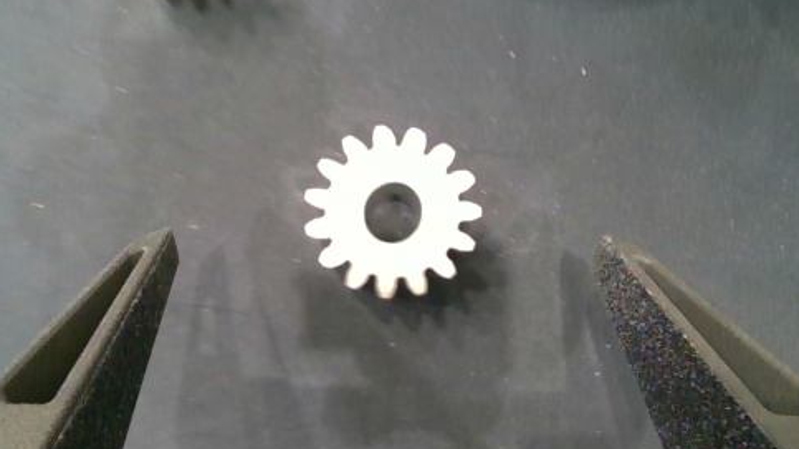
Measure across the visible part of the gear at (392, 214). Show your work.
Real size: about 4.1 cm
Edges: (392, 133), (392, 295)
Apparent size = 295 - 133 = 162 px
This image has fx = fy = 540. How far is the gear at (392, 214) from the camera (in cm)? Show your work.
Depth = focal length * real size / apparent size = 540 * 4.1 / 162 = 13.7 cm
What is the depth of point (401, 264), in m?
0.134
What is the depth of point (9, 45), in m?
0.163
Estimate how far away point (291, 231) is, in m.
0.160
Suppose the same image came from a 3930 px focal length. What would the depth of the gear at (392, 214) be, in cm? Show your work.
Depth = focal length * real size / apparent size = 3930 * 4.1 / 162 = 99.5 cm
